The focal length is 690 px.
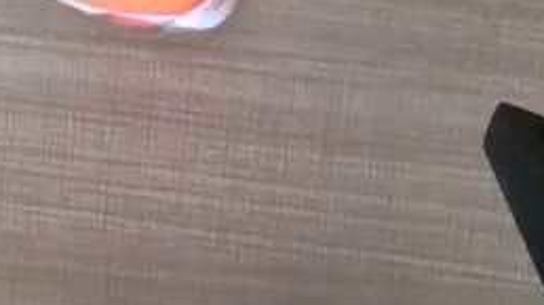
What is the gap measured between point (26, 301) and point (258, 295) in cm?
10.0

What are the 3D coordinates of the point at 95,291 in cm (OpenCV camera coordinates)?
(-7.5, 5.9, 28.7)

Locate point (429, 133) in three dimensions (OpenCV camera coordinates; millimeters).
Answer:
(62, -8, 295)

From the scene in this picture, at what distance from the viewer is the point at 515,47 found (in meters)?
0.296

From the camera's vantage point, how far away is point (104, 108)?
284 mm

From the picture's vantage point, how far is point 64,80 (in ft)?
0.929

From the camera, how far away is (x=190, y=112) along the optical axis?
28.7 cm

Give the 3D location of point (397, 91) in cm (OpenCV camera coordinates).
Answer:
(4.9, -2.5, 29.3)

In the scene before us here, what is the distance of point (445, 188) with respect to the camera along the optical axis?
29.7 cm

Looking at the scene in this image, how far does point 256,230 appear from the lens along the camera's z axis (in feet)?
0.954

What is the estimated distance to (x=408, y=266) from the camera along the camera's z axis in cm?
29.7

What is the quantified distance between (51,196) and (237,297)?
0.294 ft

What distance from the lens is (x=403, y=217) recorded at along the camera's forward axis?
29.6 cm

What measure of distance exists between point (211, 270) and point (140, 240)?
1.28 inches

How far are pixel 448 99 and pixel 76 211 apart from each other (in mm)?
159

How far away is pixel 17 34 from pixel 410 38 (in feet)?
0.531

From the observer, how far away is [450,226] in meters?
0.298
